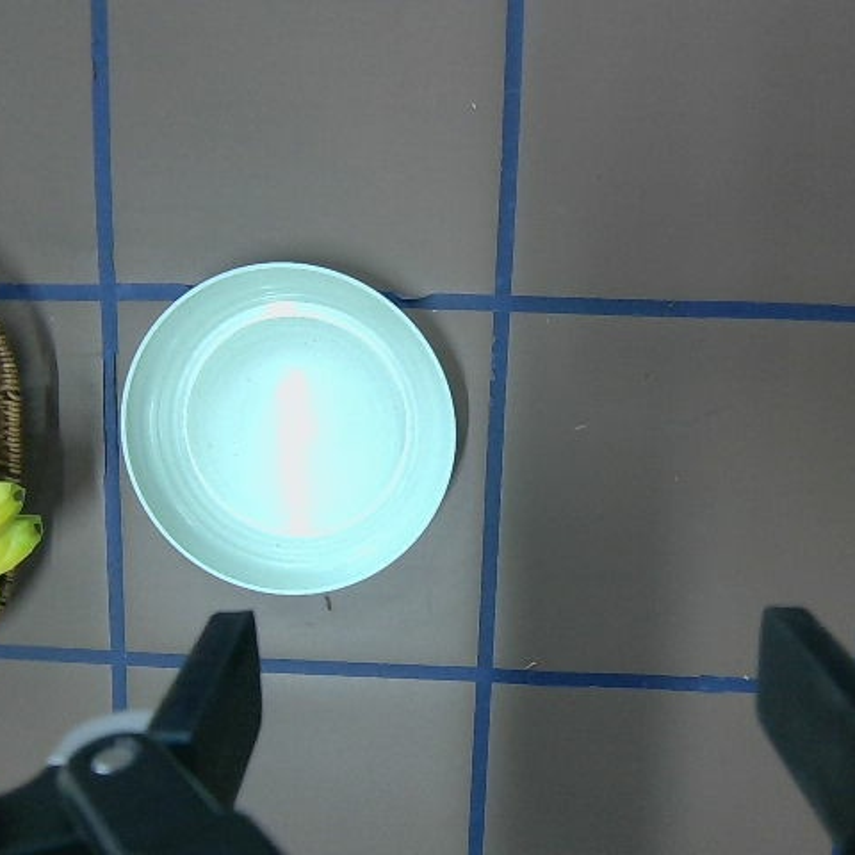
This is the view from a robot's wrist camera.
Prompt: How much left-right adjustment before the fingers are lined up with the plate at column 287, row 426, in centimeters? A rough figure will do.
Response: The off-center distance of the plate at column 287, row 426 from the gripper centerline is 12 centimeters left.

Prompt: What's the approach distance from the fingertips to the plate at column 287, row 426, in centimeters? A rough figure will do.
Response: The gripper's remaining advance to be level with the plate at column 287, row 426 is 35 centimeters.

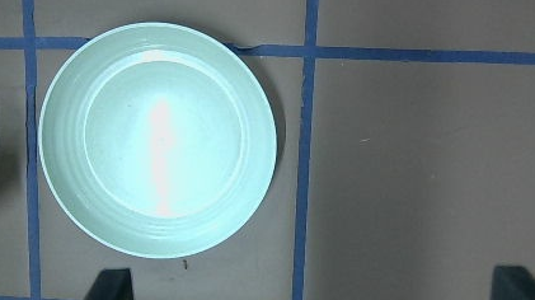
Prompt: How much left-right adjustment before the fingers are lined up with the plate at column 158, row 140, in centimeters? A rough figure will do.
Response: The off-center distance of the plate at column 158, row 140 from the gripper centerline is 11 centimeters left.

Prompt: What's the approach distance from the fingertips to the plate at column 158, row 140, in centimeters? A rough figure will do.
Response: The gripper's remaining advance to be level with the plate at column 158, row 140 is 35 centimeters.

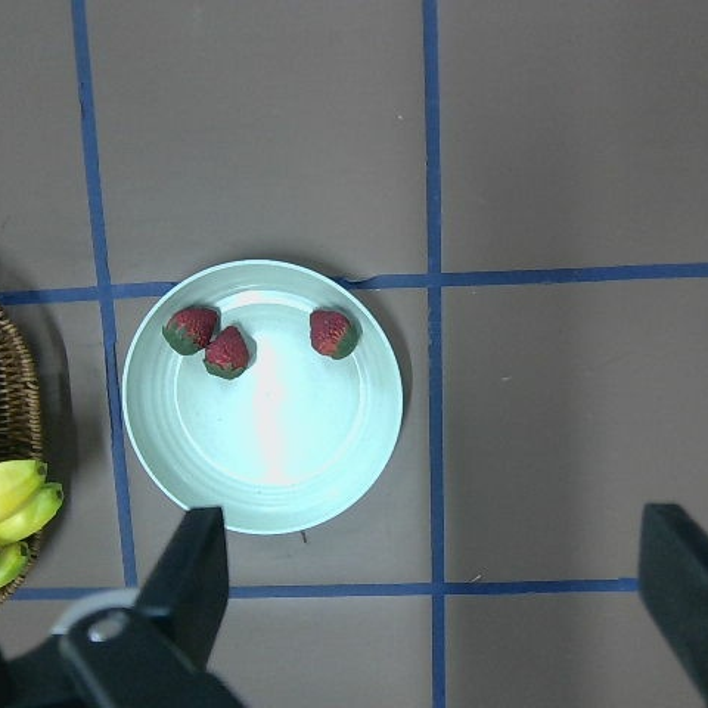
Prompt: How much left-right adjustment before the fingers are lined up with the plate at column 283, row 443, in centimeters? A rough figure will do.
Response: The off-center distance of the plate at column 283, row 443 from the gripper centerline is 9 centimeters left.

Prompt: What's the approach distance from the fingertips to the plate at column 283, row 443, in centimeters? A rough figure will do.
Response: The gripper's remaining advance to be level with the plate at column 283, row 443 is 34 centimeters.

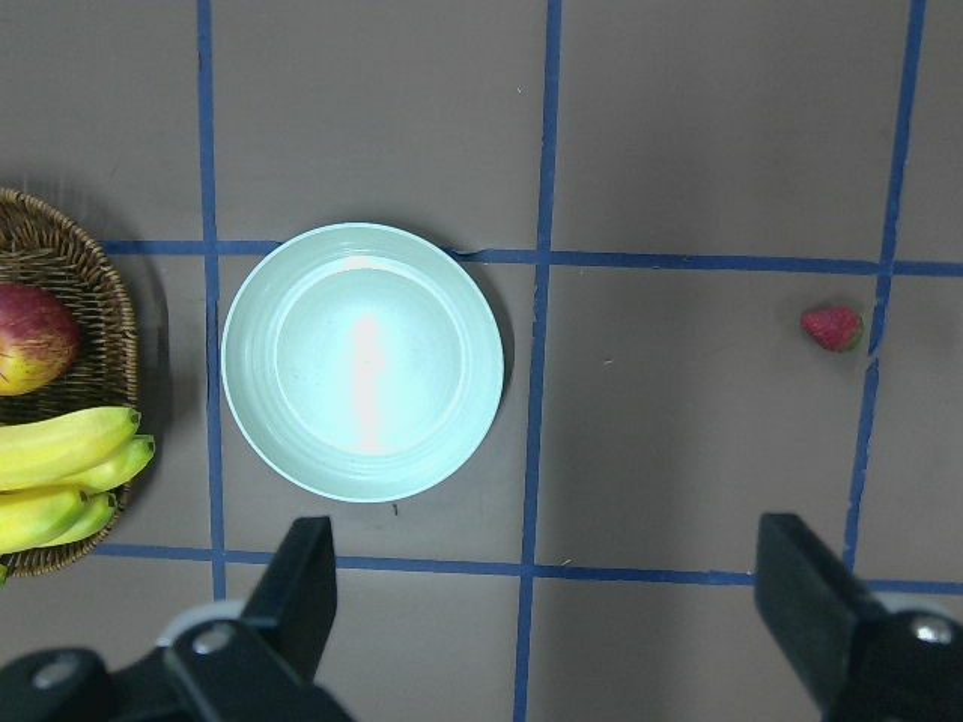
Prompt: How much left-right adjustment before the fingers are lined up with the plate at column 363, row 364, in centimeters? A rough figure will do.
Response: The off-center distance of the plate at column 363, row 364 from the gripper centerline is 11 centimeters left.

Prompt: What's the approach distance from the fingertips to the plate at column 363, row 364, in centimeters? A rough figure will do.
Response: The gripper's remaining advance to be level with the plate at column 363, row 364 is 35 centimeters.

